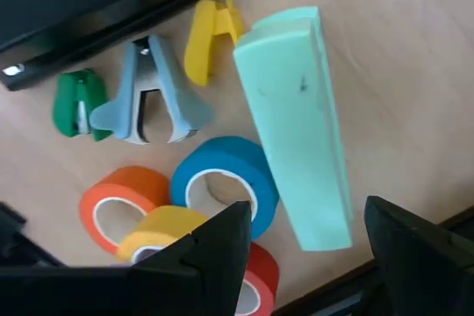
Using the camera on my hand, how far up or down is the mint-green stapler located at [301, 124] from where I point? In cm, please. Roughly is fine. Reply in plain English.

Moving 3 cm up aligns it.

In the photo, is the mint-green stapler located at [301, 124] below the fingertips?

No.

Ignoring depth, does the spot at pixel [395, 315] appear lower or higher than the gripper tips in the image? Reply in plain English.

In the image, the spot at pixel [395, 315] appears lower than the gripper tips.

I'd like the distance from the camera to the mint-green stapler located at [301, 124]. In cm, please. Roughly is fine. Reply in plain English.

It's about 11 cm away.

